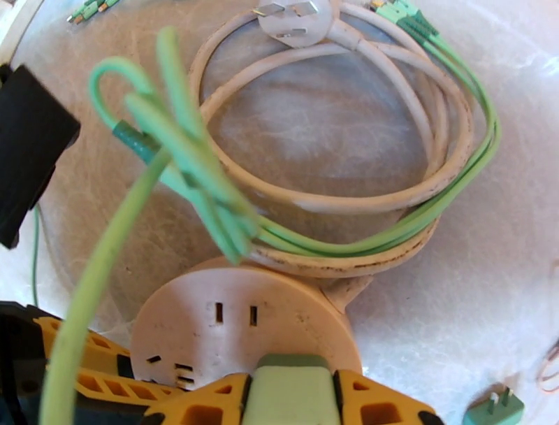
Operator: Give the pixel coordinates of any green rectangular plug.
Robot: x=290, y=391
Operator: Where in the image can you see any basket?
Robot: This photo doesn't show any basket.
